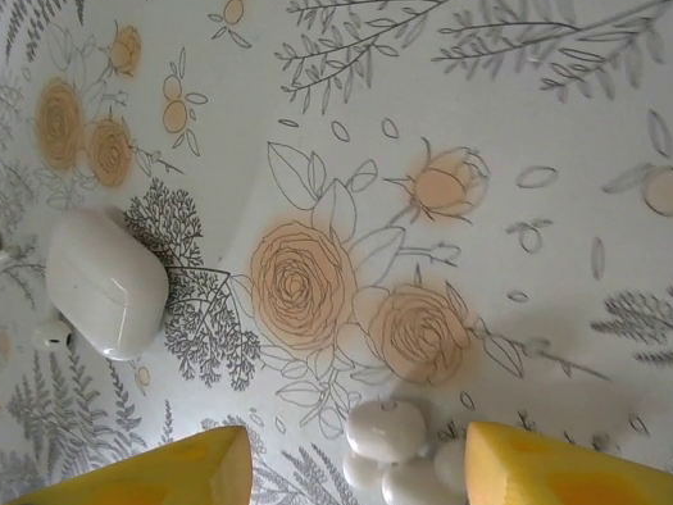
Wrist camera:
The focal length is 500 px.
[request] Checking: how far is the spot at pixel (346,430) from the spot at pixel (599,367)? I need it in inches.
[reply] 2.6 in
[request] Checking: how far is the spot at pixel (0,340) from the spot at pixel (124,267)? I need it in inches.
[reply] 6.2 in
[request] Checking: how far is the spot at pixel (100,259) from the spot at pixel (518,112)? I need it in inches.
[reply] 5.7 in
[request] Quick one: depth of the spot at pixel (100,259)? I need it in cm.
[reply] 17.8 cm
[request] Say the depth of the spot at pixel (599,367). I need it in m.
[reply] 0.106 m
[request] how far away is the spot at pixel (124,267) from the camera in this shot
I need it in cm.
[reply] 17.5 cm
